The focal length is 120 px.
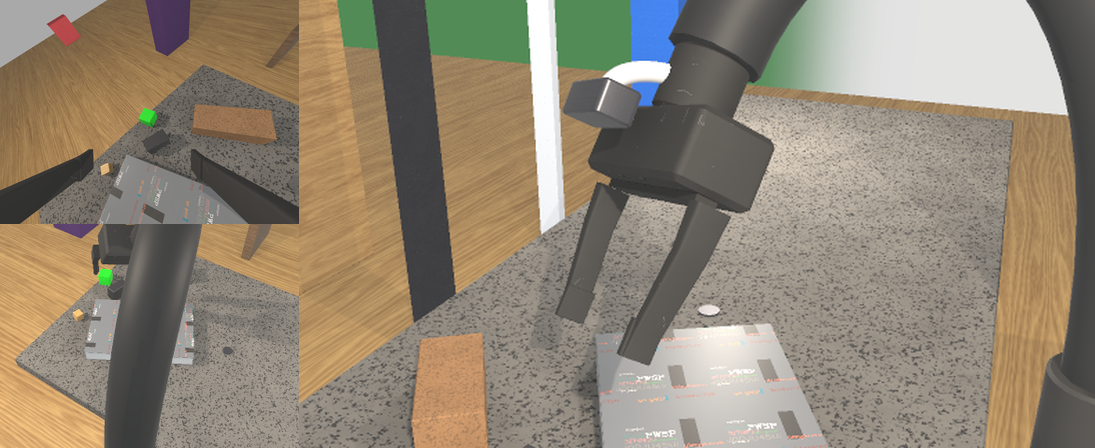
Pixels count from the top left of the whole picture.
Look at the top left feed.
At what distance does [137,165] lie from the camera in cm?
21.3

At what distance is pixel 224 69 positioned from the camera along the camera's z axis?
123.4 cm

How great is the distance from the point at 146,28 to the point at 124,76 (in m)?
1.146

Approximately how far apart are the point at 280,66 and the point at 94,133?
1.946 m

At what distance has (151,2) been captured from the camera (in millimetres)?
1154

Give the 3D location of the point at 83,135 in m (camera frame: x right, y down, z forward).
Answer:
(-0.716, 0.257, 1.268)

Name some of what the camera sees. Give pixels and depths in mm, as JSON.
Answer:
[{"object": "cube", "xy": [148, 117], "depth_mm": 254}, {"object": "box", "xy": [234, 124], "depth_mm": 197}, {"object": "block", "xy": [156, 141], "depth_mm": 218}]

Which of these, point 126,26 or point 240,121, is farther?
point 126,26

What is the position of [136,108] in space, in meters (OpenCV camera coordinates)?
(-0.140, -0.033, 1.267)

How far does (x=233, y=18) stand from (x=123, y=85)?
5.777 ft

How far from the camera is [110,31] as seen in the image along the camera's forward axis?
7.748 ft

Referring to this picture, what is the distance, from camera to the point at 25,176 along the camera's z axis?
1200 mm

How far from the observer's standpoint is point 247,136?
0.615ft

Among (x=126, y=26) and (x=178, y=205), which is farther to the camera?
(x=126, y=26)

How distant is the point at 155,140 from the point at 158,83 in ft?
3.999

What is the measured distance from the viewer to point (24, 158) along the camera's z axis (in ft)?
4.320

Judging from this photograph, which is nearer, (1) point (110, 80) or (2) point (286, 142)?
(2) point (286, 142)

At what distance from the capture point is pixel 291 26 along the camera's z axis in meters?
1.293
